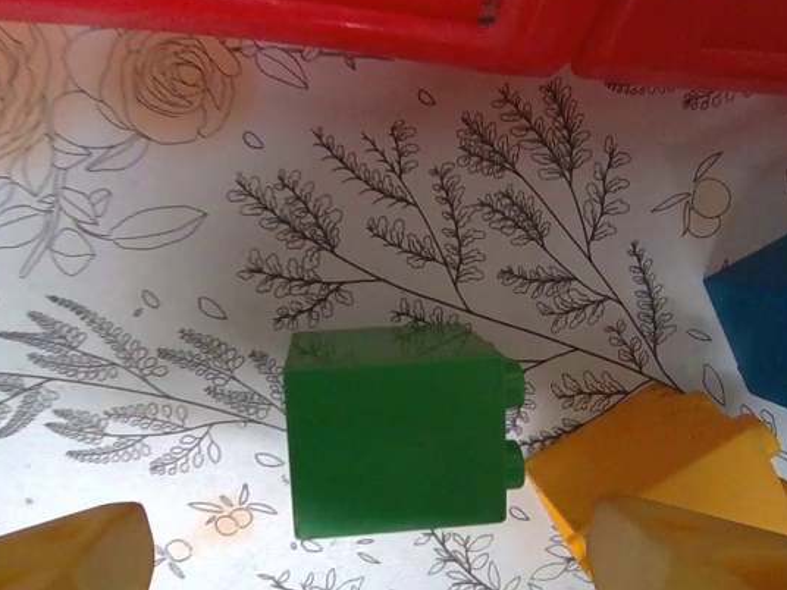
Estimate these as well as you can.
Query: If you were moving the orange lego at pixel (661,458) instead, would you move it left or right, as the camera sees it, to put it dead centre?
1: right 2: left
Result: 2
Query: Suppose the orange lego at pixel (661,458) stays put and the green lego at pixel (397,430) is blown away from it. Would the green lego at pixel (397,430) drift to the right in the photo?
1: no 2: yes
Result: 1
